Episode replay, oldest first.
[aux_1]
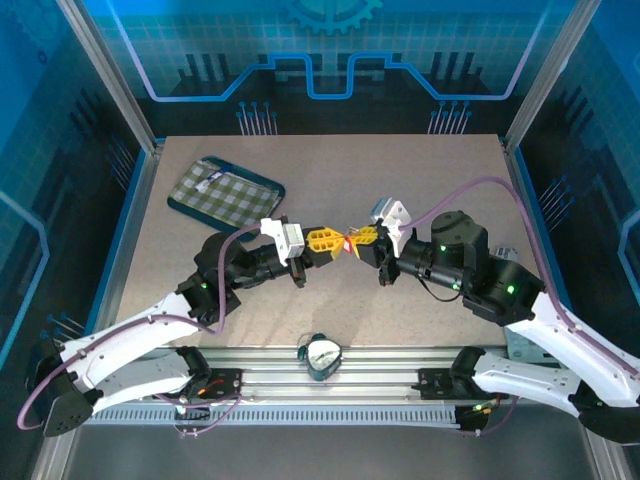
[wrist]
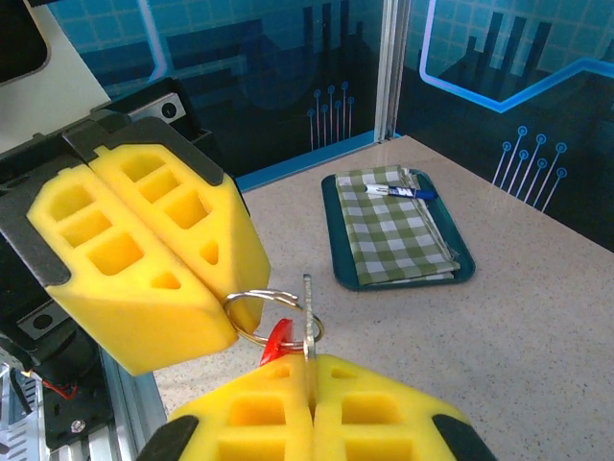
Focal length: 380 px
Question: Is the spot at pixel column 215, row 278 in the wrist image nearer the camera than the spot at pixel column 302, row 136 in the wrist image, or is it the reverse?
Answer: The spot at pixel column 215, row 278 in the wrist image

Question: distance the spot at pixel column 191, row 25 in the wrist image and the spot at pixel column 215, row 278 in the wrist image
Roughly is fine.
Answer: Roughly 0.67 m

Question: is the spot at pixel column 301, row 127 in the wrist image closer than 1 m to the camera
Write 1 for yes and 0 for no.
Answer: 1

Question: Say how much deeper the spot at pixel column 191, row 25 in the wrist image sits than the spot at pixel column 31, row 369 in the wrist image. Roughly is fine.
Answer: Roughly 0.21 m

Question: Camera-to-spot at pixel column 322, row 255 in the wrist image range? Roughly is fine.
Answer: Roughly 0.63 m

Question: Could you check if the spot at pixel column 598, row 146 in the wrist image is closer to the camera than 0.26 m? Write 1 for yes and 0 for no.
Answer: 0

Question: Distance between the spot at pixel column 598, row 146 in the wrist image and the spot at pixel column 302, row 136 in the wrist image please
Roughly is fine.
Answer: Roughly 0.56 m

